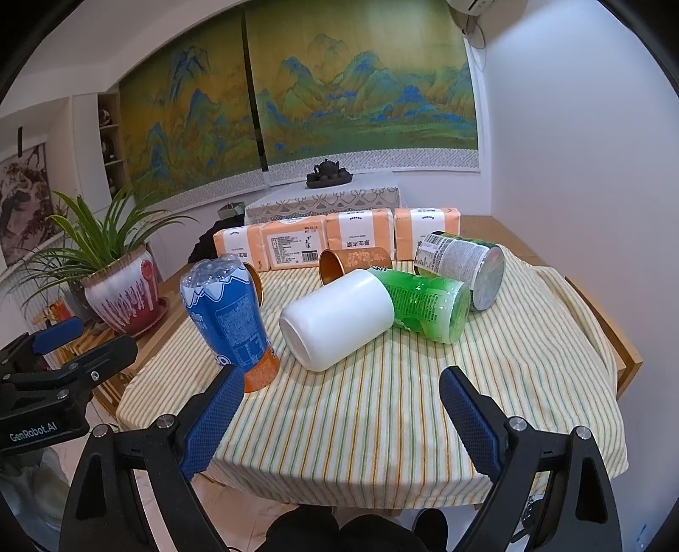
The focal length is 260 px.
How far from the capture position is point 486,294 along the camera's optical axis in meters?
0.282

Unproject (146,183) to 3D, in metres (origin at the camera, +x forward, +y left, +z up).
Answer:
(1.761, 1.803, 1.025)

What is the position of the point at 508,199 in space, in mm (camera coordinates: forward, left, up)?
(1295, -1024, 579)

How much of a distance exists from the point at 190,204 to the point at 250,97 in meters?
1.007

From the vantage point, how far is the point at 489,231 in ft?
4.483

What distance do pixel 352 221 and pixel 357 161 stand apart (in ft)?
4.607

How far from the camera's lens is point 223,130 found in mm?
1506

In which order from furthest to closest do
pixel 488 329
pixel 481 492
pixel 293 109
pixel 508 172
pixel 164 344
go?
pixel 293 109 → pixel 508 172 → pixel 164 344 → pixel 488 329 → pixel 481 492

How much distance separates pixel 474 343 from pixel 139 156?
2759 mm

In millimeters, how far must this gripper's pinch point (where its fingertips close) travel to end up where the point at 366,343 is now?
158

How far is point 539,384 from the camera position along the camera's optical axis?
0.616 ft

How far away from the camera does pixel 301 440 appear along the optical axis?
19.0cm

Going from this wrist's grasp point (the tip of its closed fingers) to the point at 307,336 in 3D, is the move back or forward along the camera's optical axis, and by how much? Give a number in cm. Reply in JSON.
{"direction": "forward", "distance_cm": 9.0}

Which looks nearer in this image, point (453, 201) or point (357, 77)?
point (357, 77)

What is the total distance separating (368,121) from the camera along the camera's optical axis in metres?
1.429

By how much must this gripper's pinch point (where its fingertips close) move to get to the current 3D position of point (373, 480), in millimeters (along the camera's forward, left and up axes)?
(25, -22, -98)

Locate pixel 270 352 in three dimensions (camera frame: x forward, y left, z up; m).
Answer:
(0.251, 0.071, -0.059)

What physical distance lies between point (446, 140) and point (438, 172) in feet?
0.780

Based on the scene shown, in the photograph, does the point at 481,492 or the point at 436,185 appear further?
the point at 436,185

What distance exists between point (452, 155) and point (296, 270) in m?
1.567

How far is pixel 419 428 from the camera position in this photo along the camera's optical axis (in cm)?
18.6

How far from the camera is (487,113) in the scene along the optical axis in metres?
1.235

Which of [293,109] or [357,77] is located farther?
[293,109]

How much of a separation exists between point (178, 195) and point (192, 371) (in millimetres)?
2175

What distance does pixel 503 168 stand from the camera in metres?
1.264

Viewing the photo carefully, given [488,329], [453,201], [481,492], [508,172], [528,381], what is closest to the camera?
[481,492]

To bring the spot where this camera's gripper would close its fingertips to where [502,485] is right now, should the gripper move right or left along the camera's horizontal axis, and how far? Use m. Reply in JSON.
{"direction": "right", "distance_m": 0.038}
